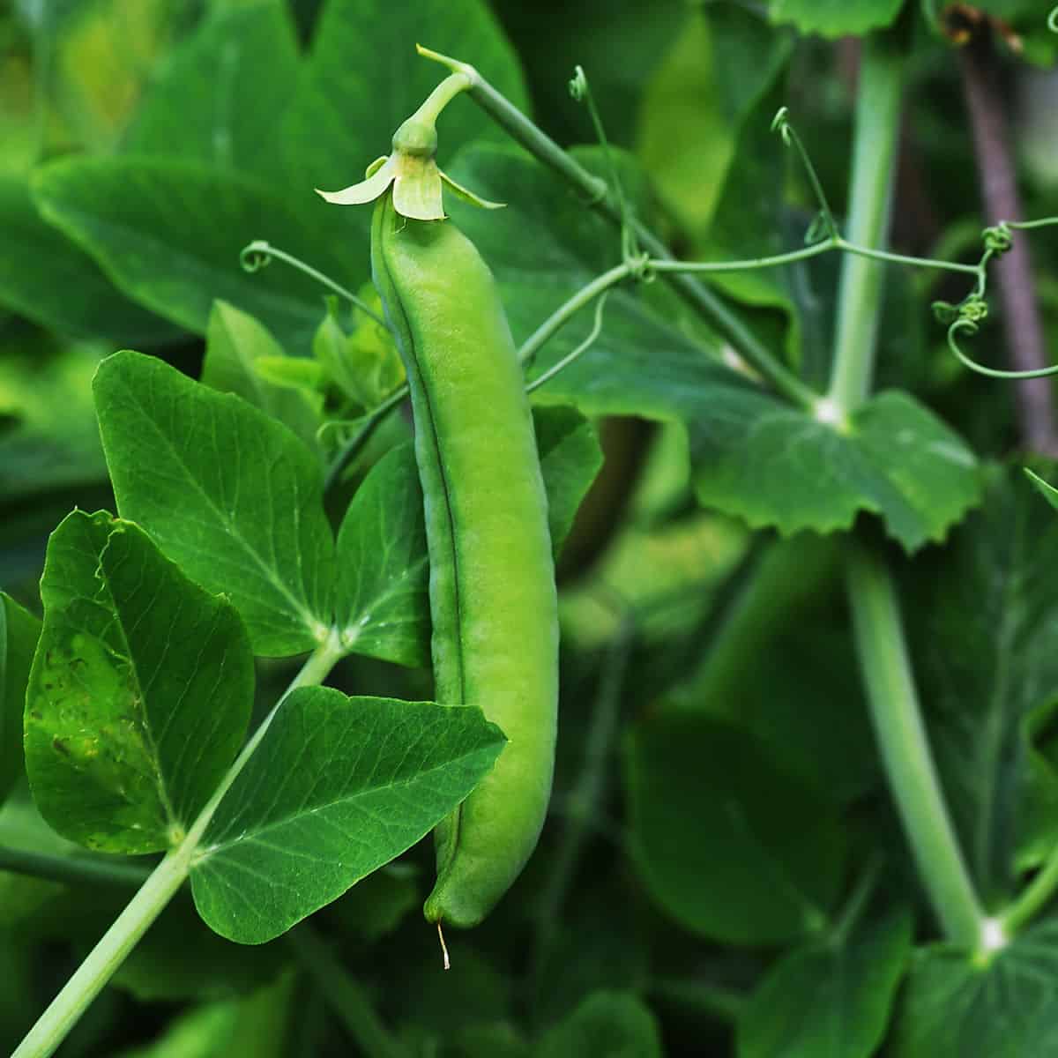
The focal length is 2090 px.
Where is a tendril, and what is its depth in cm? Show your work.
Position in the image: (622, 201)
Edge pixels: (577, 65), (637, 256)
Span in pixels = √((637 - 577)² + (256 - 65)²) = 200 px
Physical span ≈ 2.2 cm
Distance = focal length × physical span / span in pixels = 2090 × 2.2 / 200 = 23.0 cm
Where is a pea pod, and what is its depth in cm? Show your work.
Position in the image: (472, 506)
Edge pixels: (421, 106), (497, 899)
Span in pixels = √((497 - 421)² + (899 - 106)²) = 797 px
Physical span ≈ 7.7 cm
Distance = focal length × physical span / span in pixels = 2090 × 7.7 / 797 = 20.2 cm
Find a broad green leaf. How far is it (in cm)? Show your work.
Position in the image: (700, 390)
Edge pixels: (450, 207), (942, 538)
Span in pixels = √((942 - 450)² + (538 - 207)²) = 593 px
Physical span ≈ 7.2 cm
Distance = focal length × physical span / span in pixels = 2090 × 7.2 / 593 = 25.4 cm
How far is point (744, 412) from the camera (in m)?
0.259
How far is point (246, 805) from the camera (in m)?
0.207
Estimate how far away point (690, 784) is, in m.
0.285
